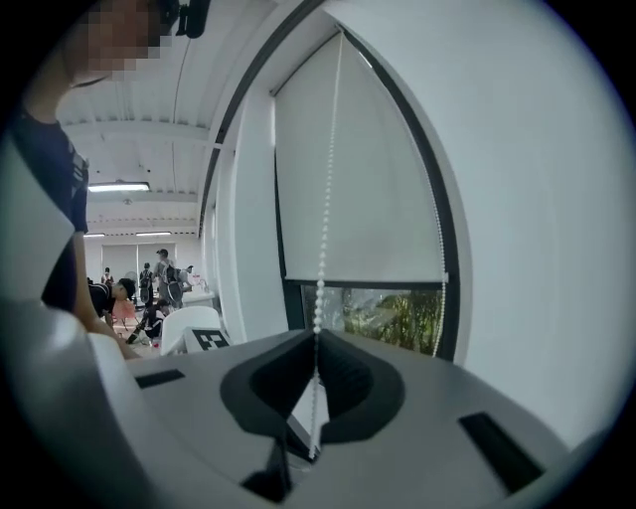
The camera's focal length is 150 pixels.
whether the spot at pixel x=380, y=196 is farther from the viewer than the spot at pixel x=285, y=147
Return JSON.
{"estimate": false}
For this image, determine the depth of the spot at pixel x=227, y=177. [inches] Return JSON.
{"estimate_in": 56.5}
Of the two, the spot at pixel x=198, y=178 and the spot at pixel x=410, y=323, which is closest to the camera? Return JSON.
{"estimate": "spot at pixel x=410, y=323"}
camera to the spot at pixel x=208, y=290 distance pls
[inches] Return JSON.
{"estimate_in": 92.4}
